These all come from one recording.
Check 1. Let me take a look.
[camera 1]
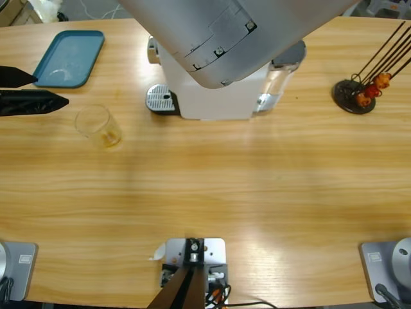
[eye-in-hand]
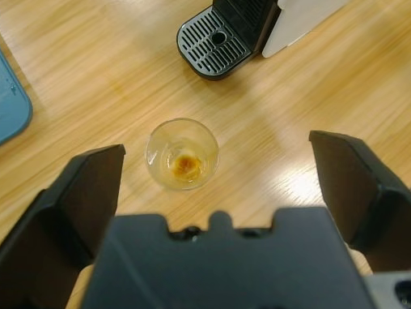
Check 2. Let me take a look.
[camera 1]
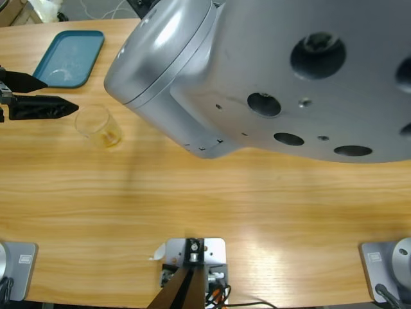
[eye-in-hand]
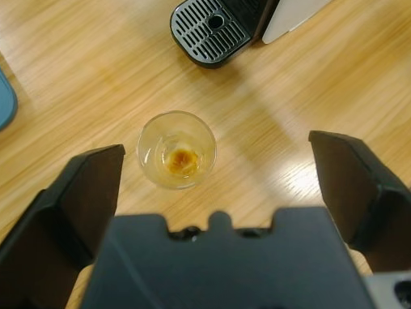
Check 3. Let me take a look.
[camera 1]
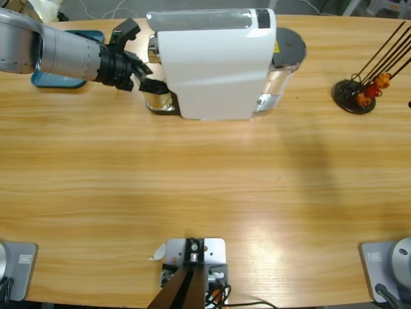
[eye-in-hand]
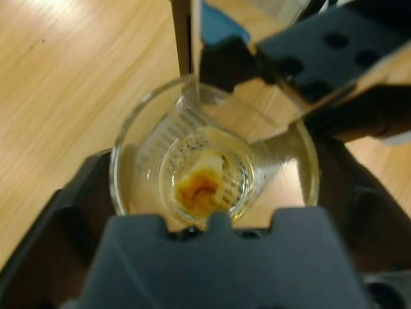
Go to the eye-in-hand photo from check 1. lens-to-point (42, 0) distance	33.8 cm
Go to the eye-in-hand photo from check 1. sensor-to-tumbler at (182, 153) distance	31.6 cm
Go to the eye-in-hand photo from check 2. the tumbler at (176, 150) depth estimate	29.8 cm
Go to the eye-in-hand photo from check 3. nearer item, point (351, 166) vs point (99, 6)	point (351, 166)
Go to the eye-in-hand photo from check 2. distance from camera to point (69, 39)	30.6 cm
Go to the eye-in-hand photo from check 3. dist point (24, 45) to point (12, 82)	3.2 cm
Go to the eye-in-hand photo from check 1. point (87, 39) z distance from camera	33.3 cm
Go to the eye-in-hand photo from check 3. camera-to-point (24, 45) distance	19.9 cm
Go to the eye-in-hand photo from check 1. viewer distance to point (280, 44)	32.6 cm
